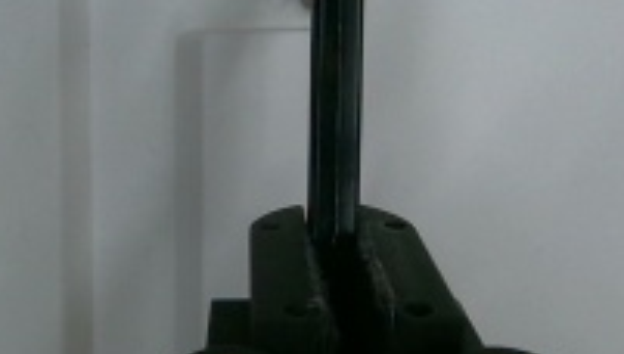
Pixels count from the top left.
Can you tell how far the surface at (91, 166) is from the camera, in cm?

About 18.3 cm

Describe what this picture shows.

A dark gripper with holes in its two jaws sits at the bottom, with a dark upright bar rising from between them in front of a plain pale grey-white surface.

Quick one: depth of the spot @ (569, 125), in cm?

About 17.6 cm

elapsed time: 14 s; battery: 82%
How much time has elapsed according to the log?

The elapsed time is 14 seconds.

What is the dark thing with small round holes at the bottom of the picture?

Probably the robot's gripper

Say the depth of the surface at (560, 159). Report lengths in cm.

About 17.7 cm

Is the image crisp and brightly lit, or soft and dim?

The image is soft and rather dim, with fine detail lost.

